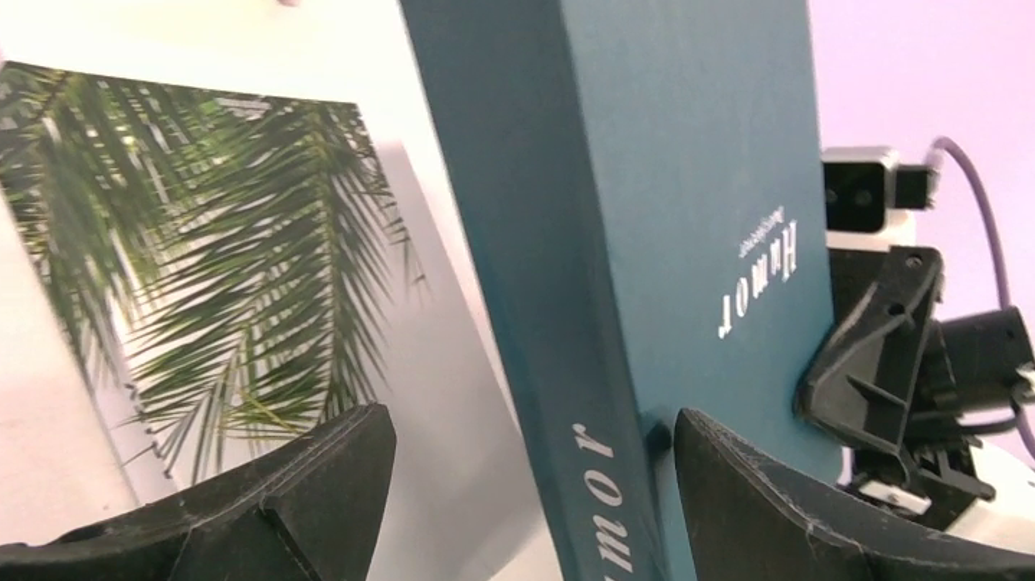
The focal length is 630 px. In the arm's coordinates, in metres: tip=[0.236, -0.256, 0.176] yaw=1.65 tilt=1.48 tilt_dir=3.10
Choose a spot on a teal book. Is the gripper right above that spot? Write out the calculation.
Teal book: at (625, 115)
Where the gripper would land: (246, 511)
Error right in the image ≈ -0.024 m, ignoring height (the point only appears right of the landing spot because of the viewpoint)
Error up in the image ≈ 0.050 m
Image right, in the arm's axes = (cos(yaw), sin(yaw)) = (cos(1.65), sin(1.65)) = (-0.079, 0.997)
Image up, in the arm's axes = (-sin(yaw), cos(yaw)) = (-0.997, -0.079)
Move = error right × image right + error up × image up = -0.024 × (-0.079, 0.997) + 0.050 × (-0.997, -0.079) = (-0.048, -0.028) m
New position = tip + move = (0.236, -0.256) + (-0.048, -0.028) = (0.188, -0.284) m
Distance to move = √((-0.048)² + (-0.028)²) = 0.056 m
Lined up (within 0.02 m)? 0.056 ≥ 0.02, so no
